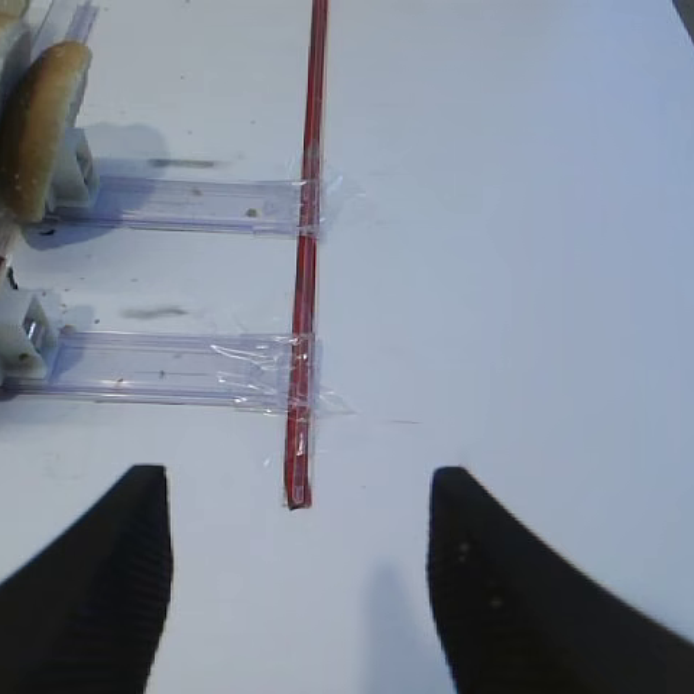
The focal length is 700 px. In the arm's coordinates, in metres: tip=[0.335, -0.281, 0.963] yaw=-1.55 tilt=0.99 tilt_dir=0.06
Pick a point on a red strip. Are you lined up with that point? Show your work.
Red strip: at (304, 297)
Going straight down, the gripper lands at: (322, 684)
Gap right in the image ≈ -0.006 m
Gap up in the image ≈ 0.179 m
Image right, in the arm's axes = (cos(yaw), sin(yaw)) = (cos(-1.55), sin(-1.55)) = (0.021, -1.000)
Image up, in the arm's axes = (-sin(yaw), cos(yaw)) = (1.000, 0.021)
Move = gap right × image right + gap up × image up = -0.006 × (0.021, -1.000) + 0.179 × (1.000, 0.021) = (0.179, 0.010) m
Target = tip + move = (0.335, -0.281) + (0.179, 0.010) = (0.514, -0.271) m
Distance to move = √(0.179² + 0.010²) = 0.179 m
Lined up (within 0.02 m)? 0.179 ≥ 0.02, so no
